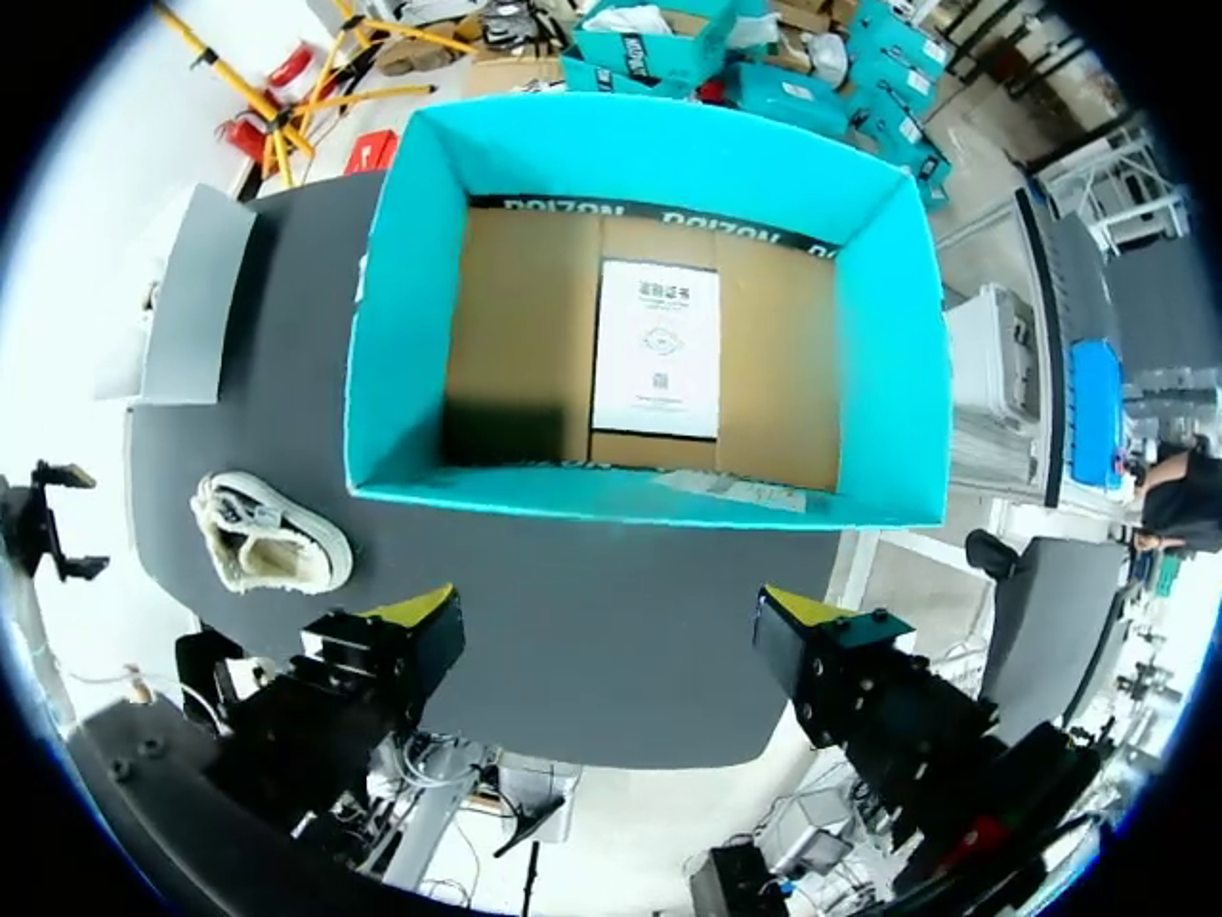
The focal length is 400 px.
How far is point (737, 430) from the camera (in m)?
0.362
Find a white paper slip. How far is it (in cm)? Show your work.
Location: (659, 352)
Edge pixels: (597, 346), (719, 354)
Size in the image = sqrt((719 - 597)^2 + (354 - 346)^2) = 122 px
True size ≈ 11.4 cm
Distance from the camera = focal length * true size / size in the image = 400 * 11.4 / 122 = 37.4 cm
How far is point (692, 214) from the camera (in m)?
0.326
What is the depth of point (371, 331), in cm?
21.1
